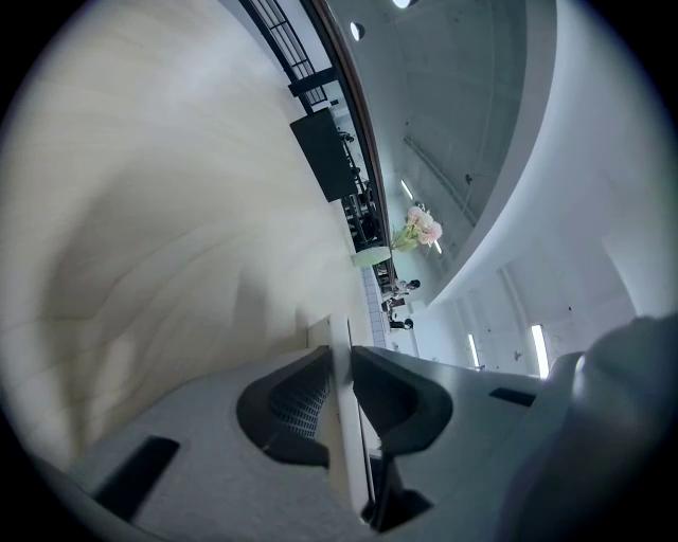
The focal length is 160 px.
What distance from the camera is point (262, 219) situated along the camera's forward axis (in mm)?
126

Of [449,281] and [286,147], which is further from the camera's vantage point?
[449,281]

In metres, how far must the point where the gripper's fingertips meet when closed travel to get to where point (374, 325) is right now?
1.022

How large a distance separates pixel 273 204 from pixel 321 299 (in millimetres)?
127

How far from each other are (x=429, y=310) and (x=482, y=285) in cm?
184.7

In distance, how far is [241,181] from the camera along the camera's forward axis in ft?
0.349

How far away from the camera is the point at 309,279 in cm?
18.8

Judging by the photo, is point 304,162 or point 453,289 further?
point 453,289

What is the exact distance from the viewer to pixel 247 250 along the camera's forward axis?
102 mm

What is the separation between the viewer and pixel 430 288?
4.830m

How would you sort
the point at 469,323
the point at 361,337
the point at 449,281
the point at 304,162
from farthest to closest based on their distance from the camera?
the point at 469,323 → the point at 449,281 → the point at 361,337 → the point at 304,162

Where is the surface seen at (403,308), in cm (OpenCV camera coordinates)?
(211.6, 134.6, 496.2)

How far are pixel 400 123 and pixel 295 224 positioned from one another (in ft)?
20.914

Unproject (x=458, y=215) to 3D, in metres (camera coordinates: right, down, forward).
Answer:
(3.103, -1.361, 3.489)

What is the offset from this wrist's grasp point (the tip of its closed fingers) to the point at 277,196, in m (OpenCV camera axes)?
(-0.074, -0.130, 0.047)

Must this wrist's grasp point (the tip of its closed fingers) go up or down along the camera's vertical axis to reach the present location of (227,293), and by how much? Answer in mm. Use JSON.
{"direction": "up", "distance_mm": 39}

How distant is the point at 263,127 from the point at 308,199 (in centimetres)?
12.7

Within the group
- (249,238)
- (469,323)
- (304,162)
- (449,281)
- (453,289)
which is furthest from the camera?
(469,323)

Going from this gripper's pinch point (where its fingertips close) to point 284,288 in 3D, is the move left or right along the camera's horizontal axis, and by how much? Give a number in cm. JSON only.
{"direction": "left", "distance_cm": 5.5}

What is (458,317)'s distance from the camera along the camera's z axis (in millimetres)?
4229

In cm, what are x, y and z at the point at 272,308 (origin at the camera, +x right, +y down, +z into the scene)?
(-4.9, 3.1, 11.3)

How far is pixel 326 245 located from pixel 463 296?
5601mm

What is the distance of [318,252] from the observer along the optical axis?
24.0cm

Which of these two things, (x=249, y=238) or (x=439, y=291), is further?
(x=439, y=291)

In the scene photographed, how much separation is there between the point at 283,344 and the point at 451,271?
10.616ft

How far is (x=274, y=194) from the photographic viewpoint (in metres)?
0.154

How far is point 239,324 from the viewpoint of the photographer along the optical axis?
0.267ft
